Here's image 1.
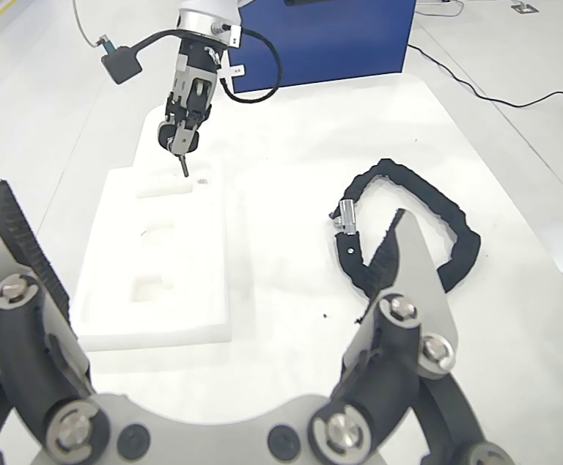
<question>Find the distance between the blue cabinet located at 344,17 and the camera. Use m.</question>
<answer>0.720</answer>
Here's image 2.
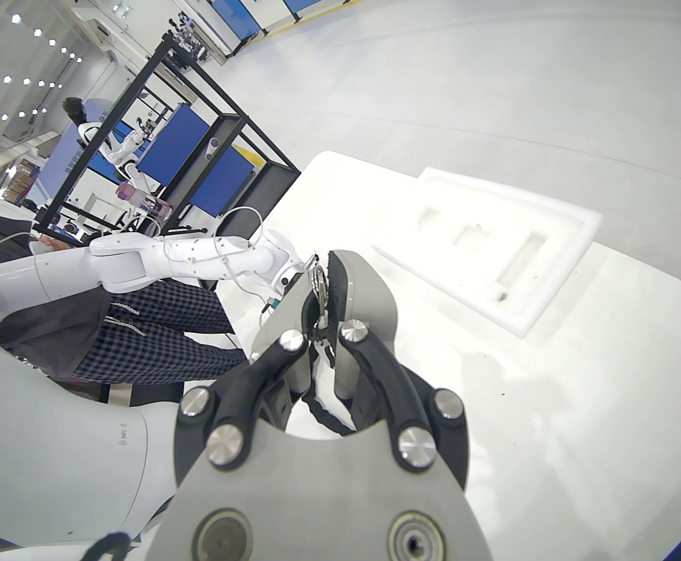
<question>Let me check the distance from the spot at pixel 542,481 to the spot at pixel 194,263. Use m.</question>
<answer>0.624</answer>
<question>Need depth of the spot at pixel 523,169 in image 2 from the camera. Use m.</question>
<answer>1.070</answer>
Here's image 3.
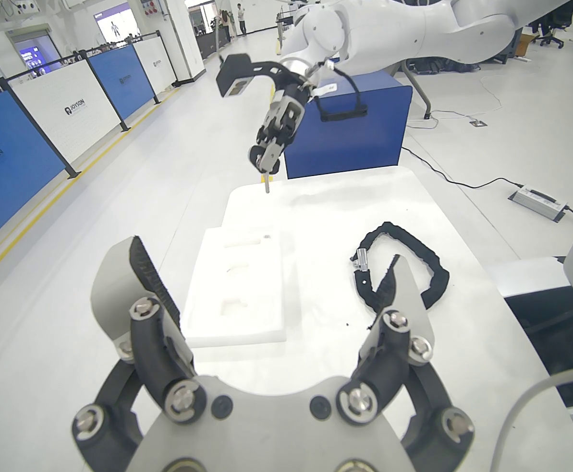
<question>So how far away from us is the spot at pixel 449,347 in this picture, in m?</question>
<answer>0.370</answer>
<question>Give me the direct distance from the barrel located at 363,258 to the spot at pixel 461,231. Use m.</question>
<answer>1.181</answer>
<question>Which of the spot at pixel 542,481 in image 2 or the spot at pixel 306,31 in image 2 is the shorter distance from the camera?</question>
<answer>spot at pixel 542,481 in image 2</answer>
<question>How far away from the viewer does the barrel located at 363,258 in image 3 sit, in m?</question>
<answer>0.483</answer>
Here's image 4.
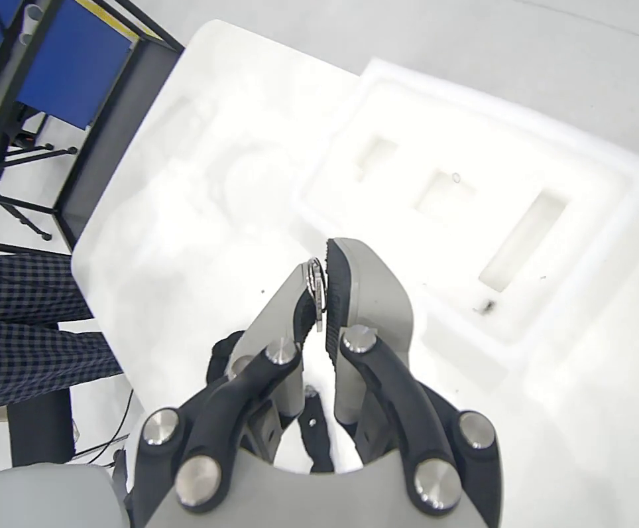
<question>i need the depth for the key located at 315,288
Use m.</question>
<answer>0.109</answer>
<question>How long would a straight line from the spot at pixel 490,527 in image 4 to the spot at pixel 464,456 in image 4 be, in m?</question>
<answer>0.013</answer>
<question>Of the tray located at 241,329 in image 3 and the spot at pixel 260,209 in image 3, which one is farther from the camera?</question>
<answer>spot at pixel 260,209 in image 3</answer>
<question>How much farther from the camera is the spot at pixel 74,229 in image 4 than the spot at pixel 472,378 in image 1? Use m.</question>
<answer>0.766</answer>
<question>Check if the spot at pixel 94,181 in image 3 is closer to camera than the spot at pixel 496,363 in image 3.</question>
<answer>nope</answer>
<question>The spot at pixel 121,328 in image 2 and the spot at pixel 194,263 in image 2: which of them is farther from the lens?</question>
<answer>spot at pixel 121,328 in image 2</answer>
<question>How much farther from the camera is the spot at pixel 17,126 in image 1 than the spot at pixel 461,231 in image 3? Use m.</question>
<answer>0.429</answer>
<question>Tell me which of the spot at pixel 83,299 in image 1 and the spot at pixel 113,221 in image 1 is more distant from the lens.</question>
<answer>spot at pixel 113,221 in image 1</answer>
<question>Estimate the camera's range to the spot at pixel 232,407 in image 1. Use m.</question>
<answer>0.390</answer>
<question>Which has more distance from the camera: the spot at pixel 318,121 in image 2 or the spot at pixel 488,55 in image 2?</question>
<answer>spot at pixel 318,121 in image 2</answer>
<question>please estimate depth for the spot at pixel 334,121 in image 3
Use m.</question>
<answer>0.736</answer>
